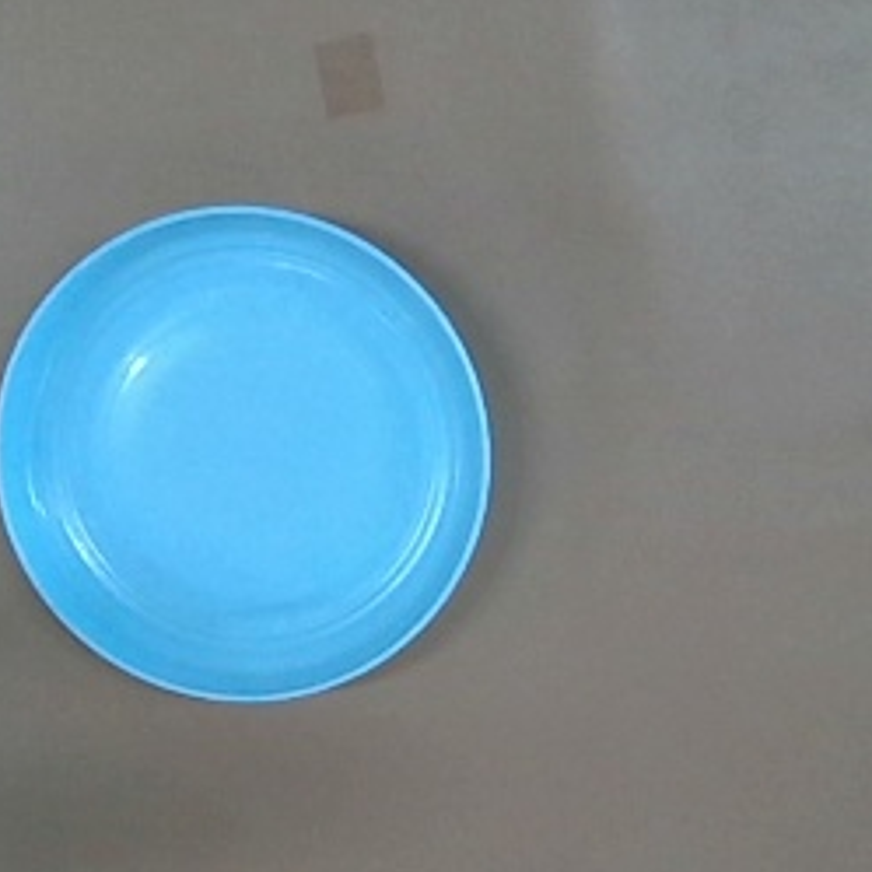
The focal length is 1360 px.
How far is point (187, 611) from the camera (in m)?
0.563
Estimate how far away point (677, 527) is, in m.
0.564
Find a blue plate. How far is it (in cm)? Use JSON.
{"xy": [239, 411], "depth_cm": 55.5}
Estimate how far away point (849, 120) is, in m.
0.541
